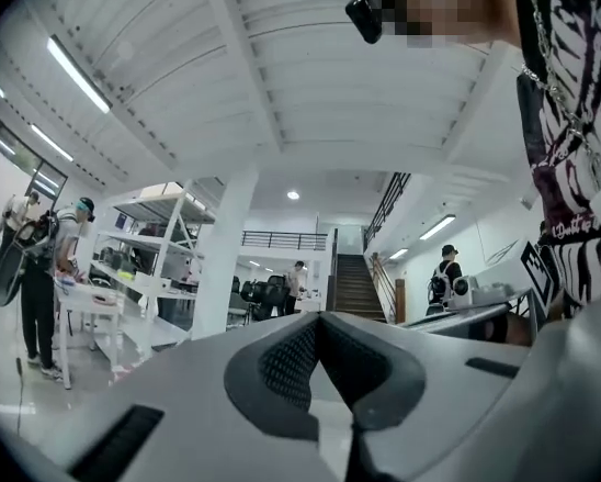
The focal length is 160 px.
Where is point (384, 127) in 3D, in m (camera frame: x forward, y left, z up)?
(1.388, -0.869, 1.195)

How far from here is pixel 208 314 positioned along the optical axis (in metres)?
1.357

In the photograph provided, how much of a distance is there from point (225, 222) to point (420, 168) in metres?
2.209

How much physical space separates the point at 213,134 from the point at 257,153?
0.653 meters

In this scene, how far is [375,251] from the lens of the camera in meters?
5.049

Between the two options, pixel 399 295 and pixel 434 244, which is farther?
pixel 434 244

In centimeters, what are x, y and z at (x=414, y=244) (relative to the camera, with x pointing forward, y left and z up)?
(443.2, -349.3, -13.7)

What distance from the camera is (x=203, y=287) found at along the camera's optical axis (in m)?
1.413

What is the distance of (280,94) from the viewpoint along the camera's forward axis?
1.255m

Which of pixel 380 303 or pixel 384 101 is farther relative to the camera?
pixel 380 303

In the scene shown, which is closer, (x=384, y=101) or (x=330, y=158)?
(x=384, y=101)

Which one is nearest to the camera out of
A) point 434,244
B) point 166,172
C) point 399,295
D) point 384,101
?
point 384,101

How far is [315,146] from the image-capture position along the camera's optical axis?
175.1 cm

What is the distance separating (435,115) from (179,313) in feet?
18.295

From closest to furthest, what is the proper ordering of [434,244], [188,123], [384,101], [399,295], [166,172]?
[384,101], [188,123], [166,172], [399,295], [434,244]

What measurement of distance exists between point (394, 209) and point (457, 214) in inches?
52.54

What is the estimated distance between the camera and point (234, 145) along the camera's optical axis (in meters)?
1.952

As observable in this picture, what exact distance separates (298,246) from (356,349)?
7.059 m

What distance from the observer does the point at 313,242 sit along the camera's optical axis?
713.3cm

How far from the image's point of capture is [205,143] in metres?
1.923

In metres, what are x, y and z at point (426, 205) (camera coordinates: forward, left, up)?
(2.171, -1.994, 0.547)

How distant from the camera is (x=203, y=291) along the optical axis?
139.9 centimetres

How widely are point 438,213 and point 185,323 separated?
5430 millimetres
